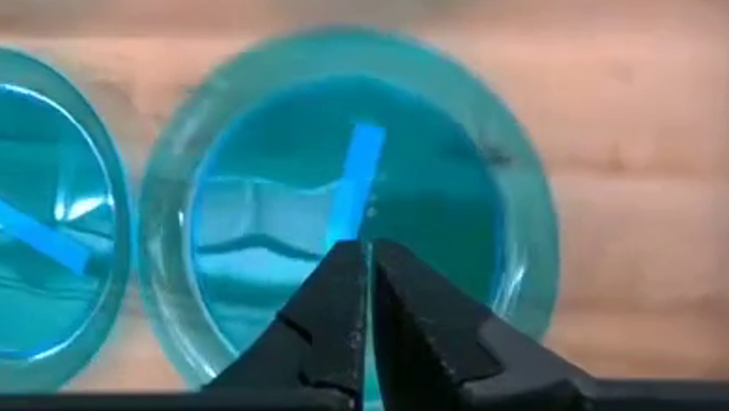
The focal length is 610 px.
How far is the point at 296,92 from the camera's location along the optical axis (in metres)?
0.232

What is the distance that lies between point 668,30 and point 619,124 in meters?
0.035

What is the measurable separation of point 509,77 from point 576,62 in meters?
0.023

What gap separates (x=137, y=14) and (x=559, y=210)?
183 mm

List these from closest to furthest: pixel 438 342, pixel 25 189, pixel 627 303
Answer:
pixel 438 342, pixel 627 303, pixel 25 189

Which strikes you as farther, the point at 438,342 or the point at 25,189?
the point at 25,189

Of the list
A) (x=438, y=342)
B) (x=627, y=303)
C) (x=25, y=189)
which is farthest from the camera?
(x=25, y=189)

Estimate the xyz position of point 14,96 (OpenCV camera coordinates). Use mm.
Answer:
(-157, -49, 253)

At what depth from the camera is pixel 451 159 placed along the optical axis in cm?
22.4

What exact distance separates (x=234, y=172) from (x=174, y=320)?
0.067m

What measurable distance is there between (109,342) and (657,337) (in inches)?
8.30

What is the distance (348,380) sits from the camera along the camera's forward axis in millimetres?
62

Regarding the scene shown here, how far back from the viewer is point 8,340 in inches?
10.33

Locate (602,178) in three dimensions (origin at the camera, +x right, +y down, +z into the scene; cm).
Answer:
(8.1, -1.0, 21.6)

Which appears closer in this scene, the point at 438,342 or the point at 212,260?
the point at 438,342

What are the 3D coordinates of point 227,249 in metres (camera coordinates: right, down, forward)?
(-0.056, 0.017, 0.242)

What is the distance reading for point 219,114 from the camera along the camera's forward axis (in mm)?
238

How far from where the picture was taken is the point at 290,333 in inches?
2.76

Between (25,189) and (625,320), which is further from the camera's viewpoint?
(25,189)

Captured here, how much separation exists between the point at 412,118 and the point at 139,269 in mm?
129

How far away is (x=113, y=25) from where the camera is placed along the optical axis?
9.59 inches

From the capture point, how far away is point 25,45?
251 millimetres

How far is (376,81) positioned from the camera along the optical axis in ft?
0.743
